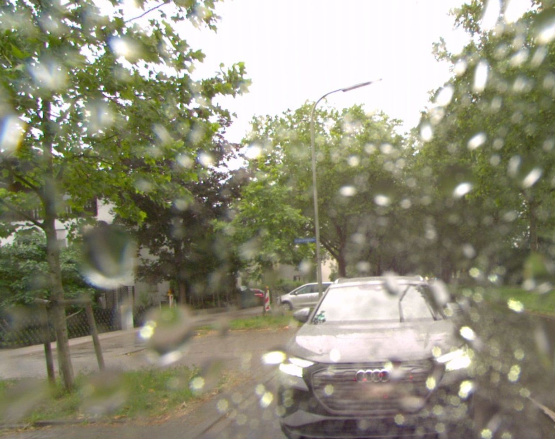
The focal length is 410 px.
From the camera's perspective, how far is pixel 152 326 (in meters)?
20.5

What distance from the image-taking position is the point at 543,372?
5728 mm

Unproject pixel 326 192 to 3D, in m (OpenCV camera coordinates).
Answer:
(3.75, -1.93, 30.62)

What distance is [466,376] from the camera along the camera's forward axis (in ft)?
10.4

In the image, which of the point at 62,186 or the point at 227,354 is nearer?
the point at 62,186

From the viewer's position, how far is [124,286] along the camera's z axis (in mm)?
27390

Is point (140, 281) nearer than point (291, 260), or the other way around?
point (291, 260)

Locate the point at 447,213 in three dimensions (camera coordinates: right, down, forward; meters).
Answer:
(16.64, -0.89, 38.41)

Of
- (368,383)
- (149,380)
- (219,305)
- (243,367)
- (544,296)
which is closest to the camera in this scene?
(368,383)

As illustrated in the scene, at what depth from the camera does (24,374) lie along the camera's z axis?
389 inches

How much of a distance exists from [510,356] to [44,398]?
307 inches

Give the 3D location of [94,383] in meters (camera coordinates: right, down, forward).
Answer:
(-2.84, 2.72, 7.57)

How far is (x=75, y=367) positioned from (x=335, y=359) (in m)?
8.79

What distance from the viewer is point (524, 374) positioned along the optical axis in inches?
224

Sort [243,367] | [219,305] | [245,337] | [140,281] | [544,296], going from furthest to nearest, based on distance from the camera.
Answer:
[219,305] → [140,281] → [544,296] → [245,337] → [243,367]

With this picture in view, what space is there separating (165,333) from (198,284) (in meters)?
8.59

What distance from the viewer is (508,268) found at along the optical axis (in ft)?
180

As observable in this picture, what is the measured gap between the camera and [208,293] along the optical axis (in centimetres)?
2579

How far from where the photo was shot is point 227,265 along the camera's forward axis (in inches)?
1119

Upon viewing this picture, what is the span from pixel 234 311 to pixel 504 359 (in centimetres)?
2281

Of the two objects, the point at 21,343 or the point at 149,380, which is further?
the point at 21,343

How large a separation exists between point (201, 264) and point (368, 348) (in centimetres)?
2298

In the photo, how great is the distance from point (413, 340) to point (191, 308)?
21546 millimetres
